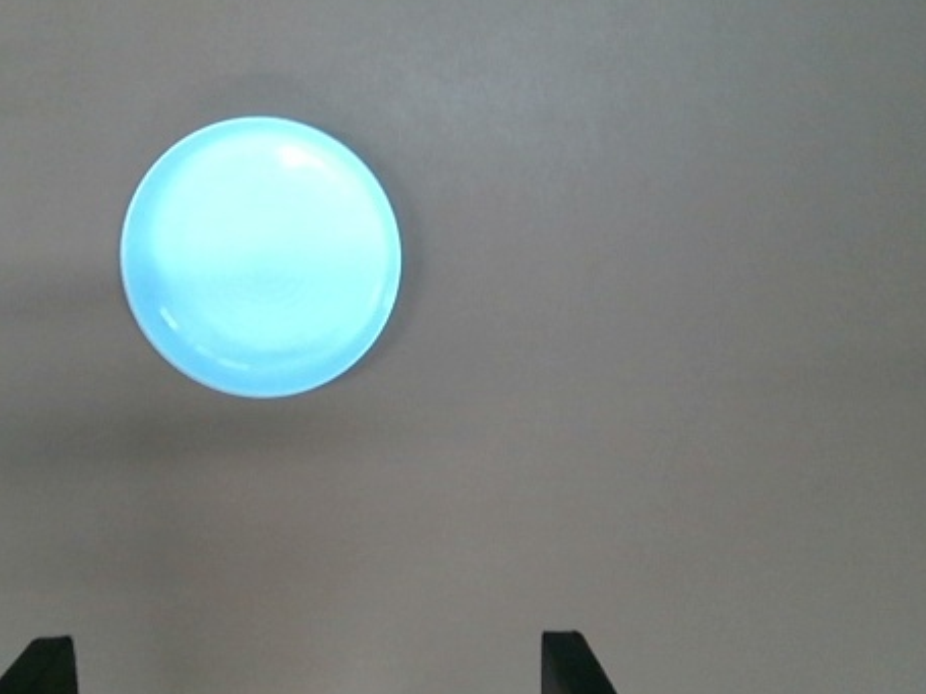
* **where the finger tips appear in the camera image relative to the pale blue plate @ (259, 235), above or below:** Below
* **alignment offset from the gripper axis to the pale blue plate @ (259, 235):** Left 5.4 cm, up 10.1 cm
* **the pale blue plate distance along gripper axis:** 38.3 cm
